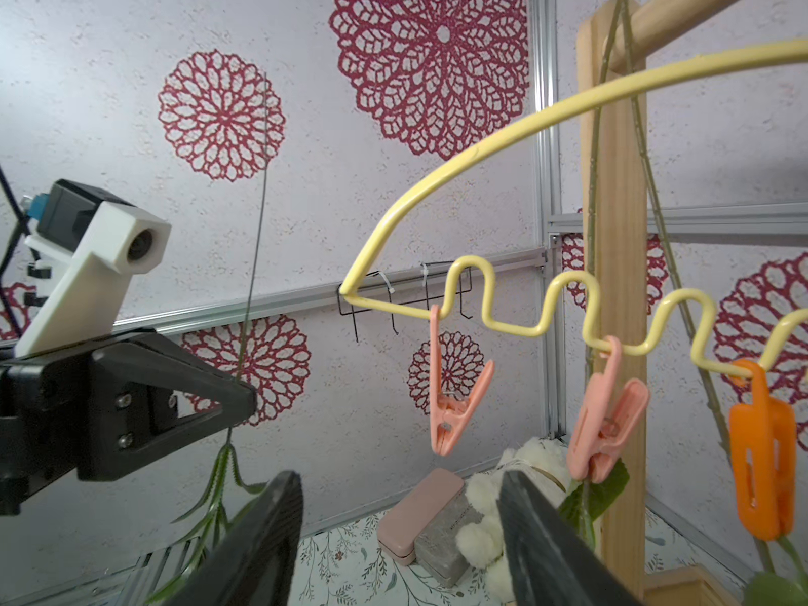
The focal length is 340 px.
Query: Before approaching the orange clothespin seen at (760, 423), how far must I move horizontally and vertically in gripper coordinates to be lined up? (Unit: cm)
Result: Move the gripper 16.1 centimeters right and 2.7 centimeters down.
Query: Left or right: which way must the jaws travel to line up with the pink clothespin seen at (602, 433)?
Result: I'm going with right.
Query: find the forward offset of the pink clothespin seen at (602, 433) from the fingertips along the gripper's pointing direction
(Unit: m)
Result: The pink clothespin seen at (602, 433): 0.065 meters.
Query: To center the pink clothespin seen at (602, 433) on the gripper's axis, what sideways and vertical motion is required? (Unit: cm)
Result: To center the pink clothespin seen at (602, 433) on the tool axis, the gripper moves 10.2 centimeters right and 4.8 centimeters down.
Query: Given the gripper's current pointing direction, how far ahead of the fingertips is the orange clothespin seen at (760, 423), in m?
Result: 0.052 meters more.
